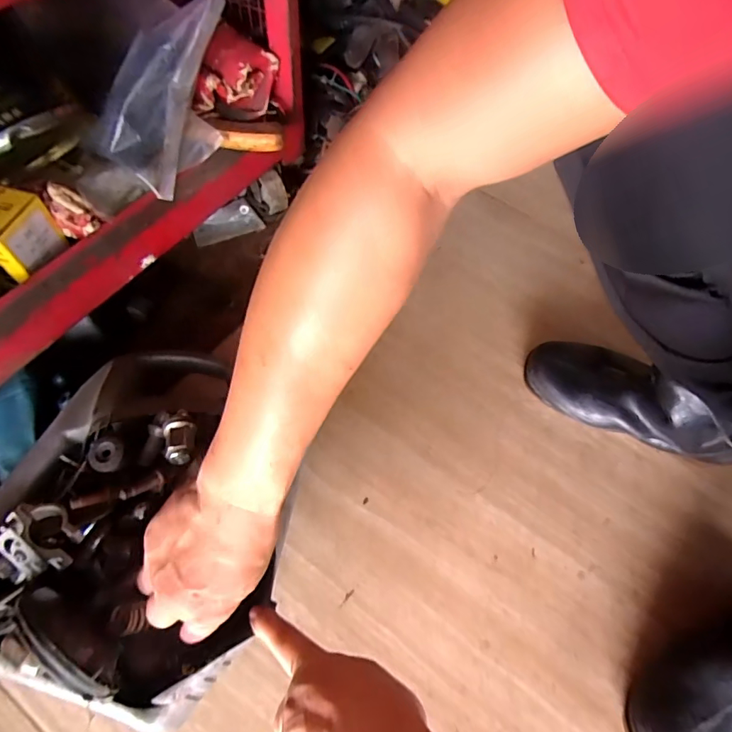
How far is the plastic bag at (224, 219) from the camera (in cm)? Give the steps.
Edge pixels: (193, 236), (260, 217)
Actual size ≈ 9.6 cm
Apparent size = √((260 − 193)² + (236 − 217)²) = 70 px
Focal length ≈ 460 px
Distance = focal length × actual size ÷ apparent size = 460 × 9.6 ÷ 70 = 63.1 cm
